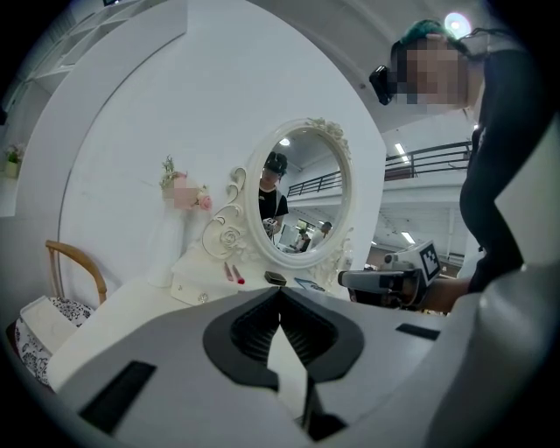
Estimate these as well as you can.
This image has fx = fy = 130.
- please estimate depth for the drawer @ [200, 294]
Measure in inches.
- 11.0in.
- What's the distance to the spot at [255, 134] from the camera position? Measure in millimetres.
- 429mm.
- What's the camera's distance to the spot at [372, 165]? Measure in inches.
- 29.7in.
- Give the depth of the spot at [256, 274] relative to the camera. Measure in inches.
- 17.3in.
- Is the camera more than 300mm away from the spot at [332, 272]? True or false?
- True.
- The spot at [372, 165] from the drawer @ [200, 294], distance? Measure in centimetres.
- 112.2cm.
